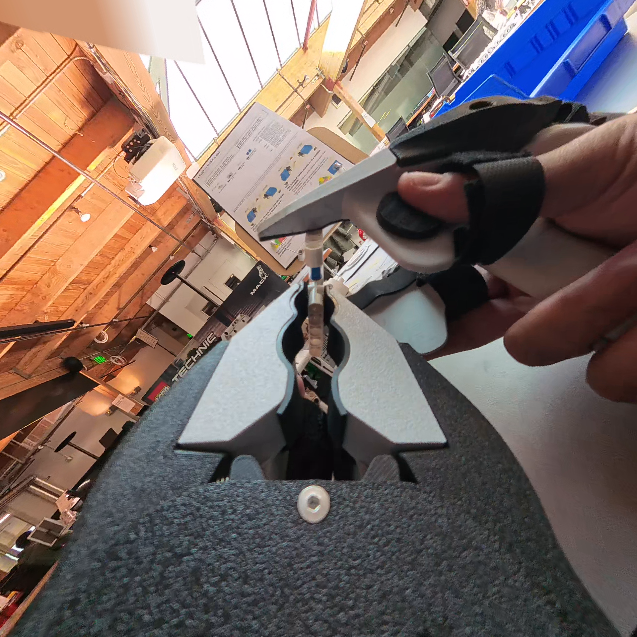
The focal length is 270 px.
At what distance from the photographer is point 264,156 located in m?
0.70

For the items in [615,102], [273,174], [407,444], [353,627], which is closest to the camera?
[353,627]

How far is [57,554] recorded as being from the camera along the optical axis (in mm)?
3222

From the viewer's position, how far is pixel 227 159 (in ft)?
2.46

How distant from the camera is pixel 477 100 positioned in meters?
0.11

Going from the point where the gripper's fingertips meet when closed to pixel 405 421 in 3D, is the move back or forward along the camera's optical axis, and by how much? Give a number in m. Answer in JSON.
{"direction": "back", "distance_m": 0.083}

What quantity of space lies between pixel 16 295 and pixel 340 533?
5.71 meters

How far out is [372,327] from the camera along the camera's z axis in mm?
104

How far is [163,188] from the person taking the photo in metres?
3.25

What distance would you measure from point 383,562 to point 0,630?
11.747ft

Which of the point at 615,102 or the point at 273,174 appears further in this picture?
the point at 273,174

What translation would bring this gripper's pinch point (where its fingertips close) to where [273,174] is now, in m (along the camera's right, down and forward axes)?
(-0.115, -0.352, 0.528)

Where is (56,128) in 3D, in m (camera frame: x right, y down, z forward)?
(-2.646, -1.921, 2.703)

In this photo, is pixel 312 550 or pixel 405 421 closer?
pixel 312 550

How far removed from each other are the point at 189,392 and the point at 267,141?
803 millimetres

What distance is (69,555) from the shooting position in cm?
4.7

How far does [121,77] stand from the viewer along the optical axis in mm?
2300

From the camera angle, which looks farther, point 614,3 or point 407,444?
point 614,3

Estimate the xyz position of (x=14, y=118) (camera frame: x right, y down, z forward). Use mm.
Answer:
(-2654, -1747, 2335)

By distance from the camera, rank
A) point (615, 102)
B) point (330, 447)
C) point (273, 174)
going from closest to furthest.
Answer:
point (330, 447) < point (615, 102) < point (273, 174)

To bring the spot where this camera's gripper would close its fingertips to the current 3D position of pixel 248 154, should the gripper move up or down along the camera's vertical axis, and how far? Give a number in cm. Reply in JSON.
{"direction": "up", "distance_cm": 43.0}

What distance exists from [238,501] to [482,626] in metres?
0.04

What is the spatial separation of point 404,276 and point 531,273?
2.65 inches

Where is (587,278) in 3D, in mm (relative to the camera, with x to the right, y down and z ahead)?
(89, -13, 88)

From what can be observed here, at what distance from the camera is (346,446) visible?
0.253 ft

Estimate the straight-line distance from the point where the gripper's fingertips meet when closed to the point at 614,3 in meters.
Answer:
0.53

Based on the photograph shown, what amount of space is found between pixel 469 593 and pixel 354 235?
5.04 m
